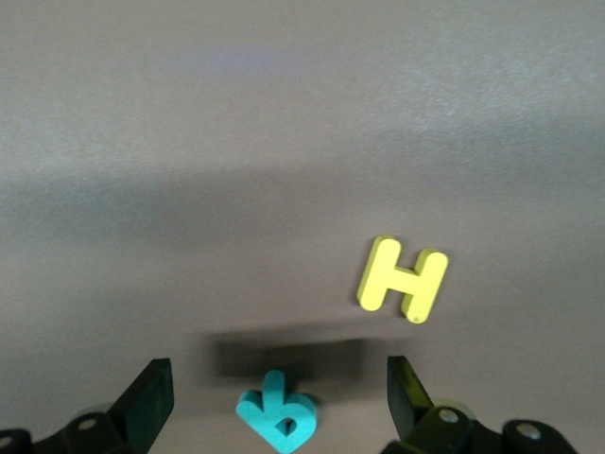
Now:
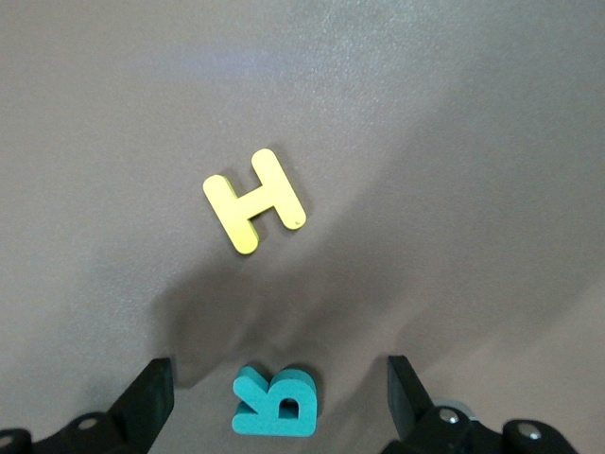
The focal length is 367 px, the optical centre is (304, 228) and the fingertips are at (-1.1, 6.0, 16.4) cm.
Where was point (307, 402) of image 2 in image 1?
[306, 421]
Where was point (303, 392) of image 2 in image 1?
[303, 414]
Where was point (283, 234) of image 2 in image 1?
[394, 315]
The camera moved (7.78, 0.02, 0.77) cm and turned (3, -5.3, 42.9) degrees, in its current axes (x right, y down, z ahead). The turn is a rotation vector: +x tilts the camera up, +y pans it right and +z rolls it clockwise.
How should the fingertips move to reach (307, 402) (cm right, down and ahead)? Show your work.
Same point in image 1: (306, 421)
Lens distortion: small
Without the rotation = (306, 421) rotated by (-3, 5.3, -42.9) degrees = (482, 380)
Disparity in x = 482 − 307 = 175 px
Pixels from centre = 482 − 304 = 178 px
Depth = (focal length × move right − pixels from centre × move ahead) / disparity = (367 × 7.78 − 178 × 0.77) / 175 = (2855.26 − 137.06) / 175 = 2718.2 / 175 = 15.5 cm
Right of the camera = (x − centre x) × depth / focal length = (307 − 304) × 15.5 / 367 = 0.1 cm
Down from the camera = (y − centre y) × depth / focal length = (402 − 228) × 15.5 / 367 = 7.3 cm
From the fingertips = (right, down, depth) − fingertips = (0.1, 7.3, 15.5) − (-1.1, 6.0, 16.4) = (1.2, 1.3, -0.9) cm
Between the fingers? maybe
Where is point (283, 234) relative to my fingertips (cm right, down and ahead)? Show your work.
Same point in image 1: (394, 315)
Lens distortion: small
Without the rotation = (394, 315) rotated by (-3, 5.3, -42.9) degrees = (473, 236)
Disparity in x = 473 − 283 = 190 px
Pixels from centre = 473 − 304 = 169 px
Depth = (focal length × move right − pixels from centre × move ahead) / disparity = (367 × 7.78 − 169 × 0.77) / 190 = (2855.26 − 130.13) / 190 = 2725.13 / 190 = 14.3 cm
Right of the camera = (x − centre x) × depth / focal length = (283 − 304) × 14.3 / 367 = -0.8 cm
Down from the camera = (y − centre y) × depth / focal length = (234 − 228) × 14.3 / 367 = 0.2 cm
From the fingertips = (right, down, depth) − fingertips = (-0.8, 0.2, 14.3) − (-1.1, 6.0, 16.4) = (0.3, -5.8, -2.1) cm
Between the fingers? no
